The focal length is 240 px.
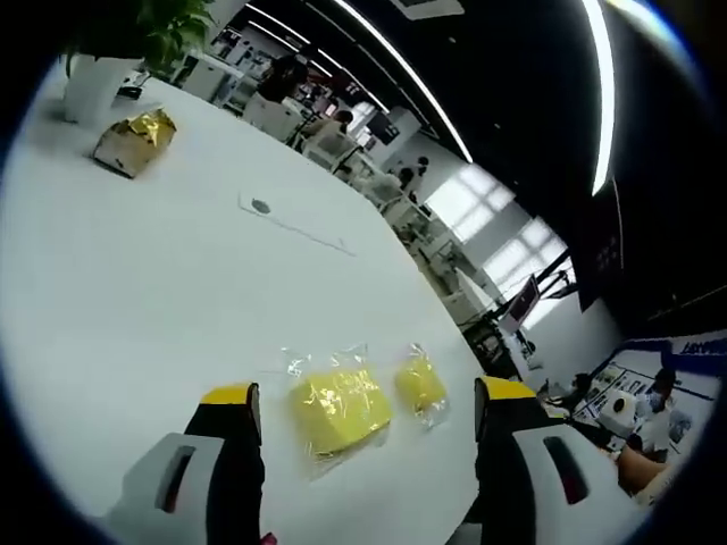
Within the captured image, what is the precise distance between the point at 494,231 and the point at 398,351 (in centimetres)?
505.3

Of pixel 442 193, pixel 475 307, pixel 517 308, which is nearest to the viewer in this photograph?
pixel 517 308

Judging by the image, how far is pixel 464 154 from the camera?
5155 mm

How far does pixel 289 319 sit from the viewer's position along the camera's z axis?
0.908 ft

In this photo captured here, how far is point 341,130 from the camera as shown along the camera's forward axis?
244.3cm

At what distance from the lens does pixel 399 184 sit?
282.1cm

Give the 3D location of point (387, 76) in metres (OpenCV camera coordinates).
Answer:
(0.461, -4.616, 4.257)

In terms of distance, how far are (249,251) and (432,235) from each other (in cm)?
487.3

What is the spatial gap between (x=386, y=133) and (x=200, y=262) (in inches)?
151.24

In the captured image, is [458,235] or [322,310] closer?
[322,310]

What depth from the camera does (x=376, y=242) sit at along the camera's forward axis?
771mm

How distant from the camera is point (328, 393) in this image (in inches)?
7.53

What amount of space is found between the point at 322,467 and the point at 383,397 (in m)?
0.102

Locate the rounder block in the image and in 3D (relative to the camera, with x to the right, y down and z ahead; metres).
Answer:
[422, 385], at (0.077, 0.160, 0.311)

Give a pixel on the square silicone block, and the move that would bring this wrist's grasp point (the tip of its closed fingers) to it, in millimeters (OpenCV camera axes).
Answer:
(339,402), offset (-23, 65, 67)

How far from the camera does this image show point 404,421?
286mm

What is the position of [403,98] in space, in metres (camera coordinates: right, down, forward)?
(0.942, -4.637, 5.115)

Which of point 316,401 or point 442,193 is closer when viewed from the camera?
point 316,401

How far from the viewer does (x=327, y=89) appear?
2.491 metres
